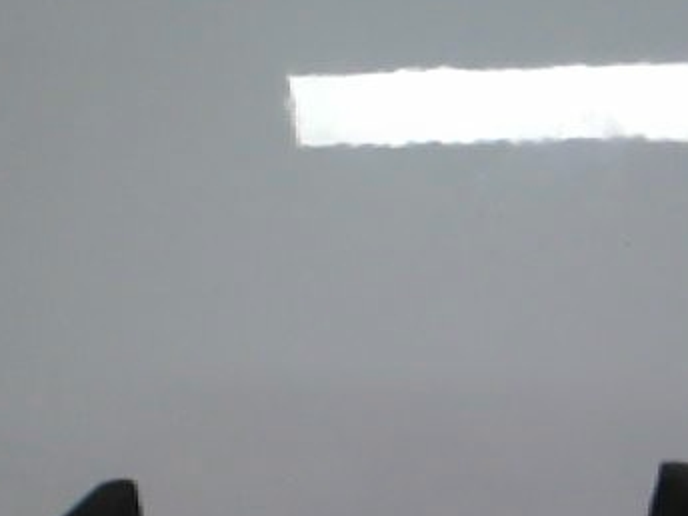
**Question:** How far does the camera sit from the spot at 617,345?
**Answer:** 0.349 meters

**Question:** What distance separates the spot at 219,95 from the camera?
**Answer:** 0.387 meters

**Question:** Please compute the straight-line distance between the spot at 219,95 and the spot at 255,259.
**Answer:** 0.068 meters

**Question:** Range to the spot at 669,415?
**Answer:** 0.342 meters

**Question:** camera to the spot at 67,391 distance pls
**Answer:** 0.367 meters

